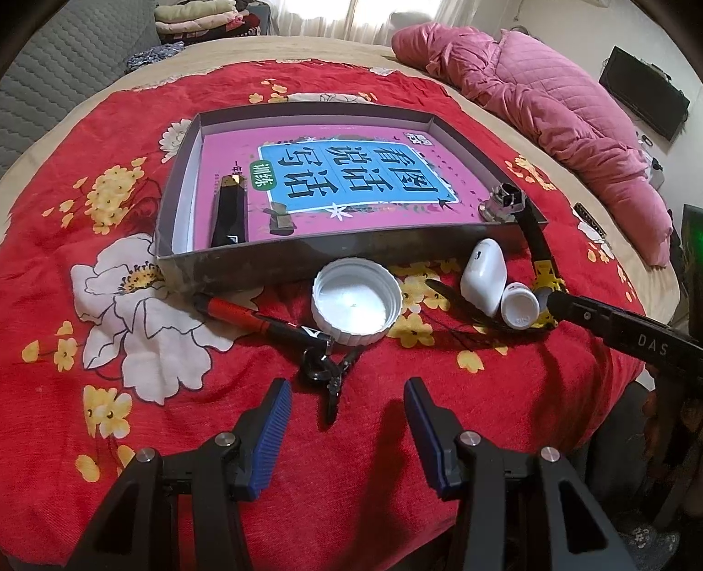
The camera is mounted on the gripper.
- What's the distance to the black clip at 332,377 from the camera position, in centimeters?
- 12.1 cm
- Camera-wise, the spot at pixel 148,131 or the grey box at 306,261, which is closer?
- The grey box at 306,261
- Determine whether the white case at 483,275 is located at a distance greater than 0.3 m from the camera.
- No
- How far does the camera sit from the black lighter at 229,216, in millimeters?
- 150 mm
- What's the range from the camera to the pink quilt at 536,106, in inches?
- 21.2 in
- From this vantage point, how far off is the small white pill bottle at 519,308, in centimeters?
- 15.4 cm
